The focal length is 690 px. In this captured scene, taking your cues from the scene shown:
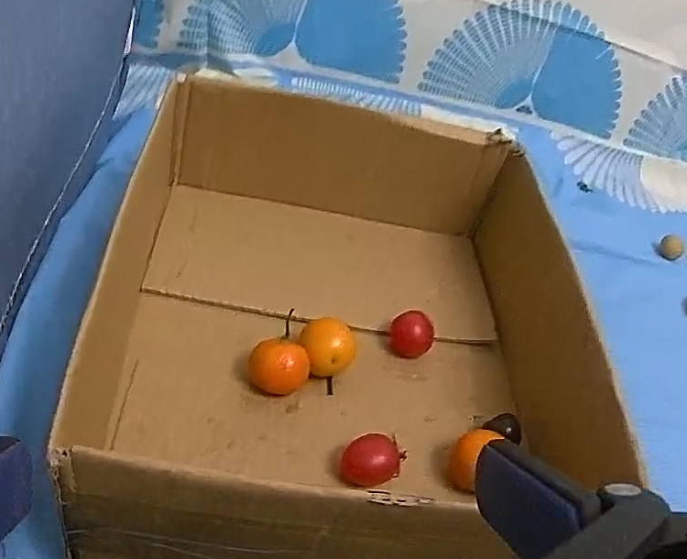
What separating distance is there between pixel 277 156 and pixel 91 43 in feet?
0.671

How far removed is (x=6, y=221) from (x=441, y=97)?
22.27 inches

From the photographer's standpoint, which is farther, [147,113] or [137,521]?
[147,113]

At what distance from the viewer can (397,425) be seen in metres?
0.430

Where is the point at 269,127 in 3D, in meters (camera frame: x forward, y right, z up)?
(0.526, -0.057, 0.119)

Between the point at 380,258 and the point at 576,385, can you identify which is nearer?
the point at 576,385

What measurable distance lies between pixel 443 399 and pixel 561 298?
0.104 meters

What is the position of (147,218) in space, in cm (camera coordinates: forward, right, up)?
(44.8, -13.3, 4.2)

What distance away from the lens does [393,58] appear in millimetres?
778

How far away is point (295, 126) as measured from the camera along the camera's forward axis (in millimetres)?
527

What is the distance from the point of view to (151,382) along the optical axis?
15.97 inches

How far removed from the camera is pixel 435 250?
574 millimetres

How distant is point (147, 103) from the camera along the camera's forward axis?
69.4cm

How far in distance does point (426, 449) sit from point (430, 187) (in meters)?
0.234

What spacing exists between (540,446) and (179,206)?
32.9cm

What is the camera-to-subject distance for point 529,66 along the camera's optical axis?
0.797 metres

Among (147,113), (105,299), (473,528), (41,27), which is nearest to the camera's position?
(473,528)

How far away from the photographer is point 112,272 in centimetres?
34.9

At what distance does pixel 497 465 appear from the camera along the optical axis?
0.427 feet

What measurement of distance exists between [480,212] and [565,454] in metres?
0.253

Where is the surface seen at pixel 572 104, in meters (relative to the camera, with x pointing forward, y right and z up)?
(0.826, 0.299, 0.222)

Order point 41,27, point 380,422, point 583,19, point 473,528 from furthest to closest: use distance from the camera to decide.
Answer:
point 583,19 > point 41,27 > point 380,422 > point 473,528
